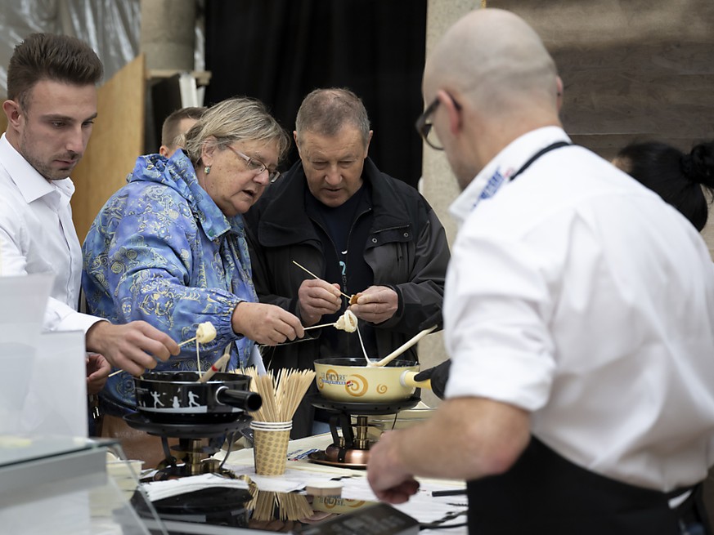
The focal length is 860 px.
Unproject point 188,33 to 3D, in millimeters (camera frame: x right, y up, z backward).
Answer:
(-1158, 1608, -5902)

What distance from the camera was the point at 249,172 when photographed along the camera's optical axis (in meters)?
2.62

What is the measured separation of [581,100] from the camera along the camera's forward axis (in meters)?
3.80

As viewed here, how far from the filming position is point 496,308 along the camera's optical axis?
1088 mm

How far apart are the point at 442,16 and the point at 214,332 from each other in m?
2.80

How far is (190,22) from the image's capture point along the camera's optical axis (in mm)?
5879

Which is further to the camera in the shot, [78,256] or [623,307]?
[78,256]

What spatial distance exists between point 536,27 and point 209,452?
2.72 metres

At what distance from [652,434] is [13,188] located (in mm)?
1941

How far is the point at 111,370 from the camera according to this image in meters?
2.50

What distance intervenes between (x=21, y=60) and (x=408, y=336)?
1557 millimetres

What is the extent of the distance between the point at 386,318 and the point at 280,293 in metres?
0.46

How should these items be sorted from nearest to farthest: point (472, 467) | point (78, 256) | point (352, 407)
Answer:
point (472, 467) → point (352, 407) → point (78, 256)

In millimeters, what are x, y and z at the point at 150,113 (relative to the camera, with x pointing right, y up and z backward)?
(-1454, 1084, -6055)

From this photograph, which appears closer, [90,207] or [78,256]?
[78,256]

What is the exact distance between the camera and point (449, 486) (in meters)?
2.03

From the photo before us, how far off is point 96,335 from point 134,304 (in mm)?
197

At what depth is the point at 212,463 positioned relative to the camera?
1994 millimetres

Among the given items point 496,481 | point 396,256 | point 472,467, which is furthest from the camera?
point 396,256

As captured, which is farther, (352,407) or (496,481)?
(352,407)

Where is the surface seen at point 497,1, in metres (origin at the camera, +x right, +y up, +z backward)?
(0.66, 1.26, -4.05)

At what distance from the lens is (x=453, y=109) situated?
1271mm

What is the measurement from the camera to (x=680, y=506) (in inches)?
52.4
